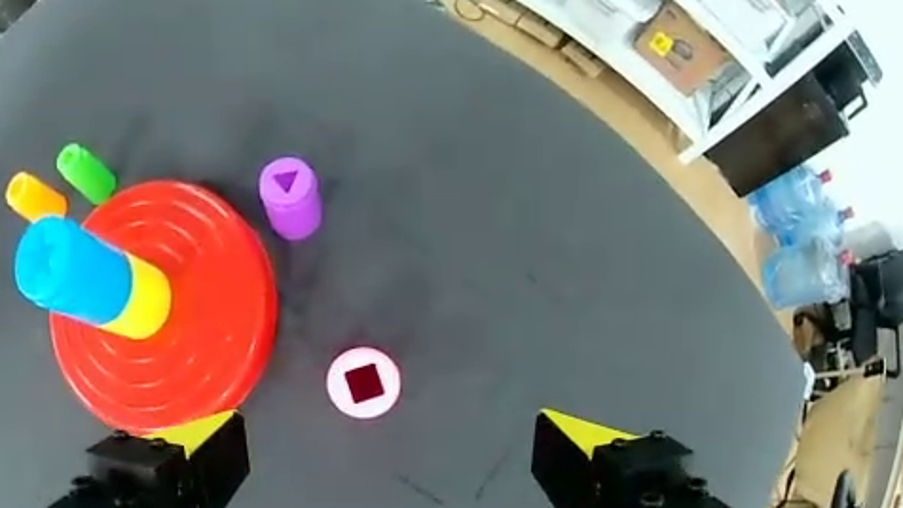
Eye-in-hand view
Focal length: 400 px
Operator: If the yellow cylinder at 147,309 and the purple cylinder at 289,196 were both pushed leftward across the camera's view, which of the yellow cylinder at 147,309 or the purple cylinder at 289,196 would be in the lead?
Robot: the yellow cylinder
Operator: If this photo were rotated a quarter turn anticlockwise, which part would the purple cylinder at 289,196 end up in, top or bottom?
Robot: bottom
